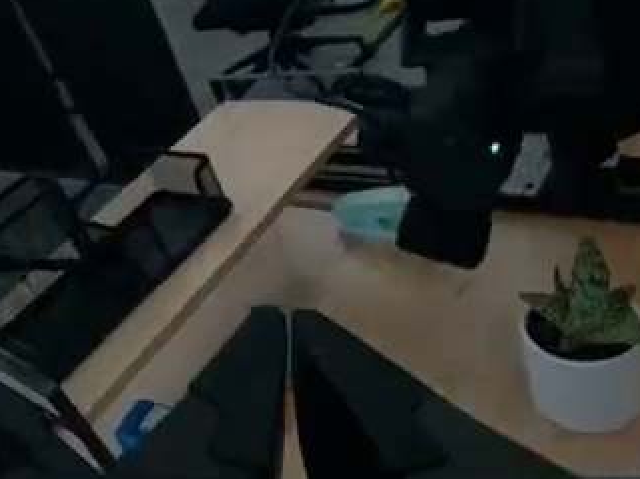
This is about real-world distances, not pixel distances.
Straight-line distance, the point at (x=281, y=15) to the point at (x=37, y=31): 1.01 m.
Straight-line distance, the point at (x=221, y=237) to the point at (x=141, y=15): 1.69 m.
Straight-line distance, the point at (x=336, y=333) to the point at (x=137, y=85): 2.29 m.
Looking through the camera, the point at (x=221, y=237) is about 0.53 m away.
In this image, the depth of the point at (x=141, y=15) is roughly 1.99 m.
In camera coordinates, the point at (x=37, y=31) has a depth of 2.27 m.
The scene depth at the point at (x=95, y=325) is 0.48 m.
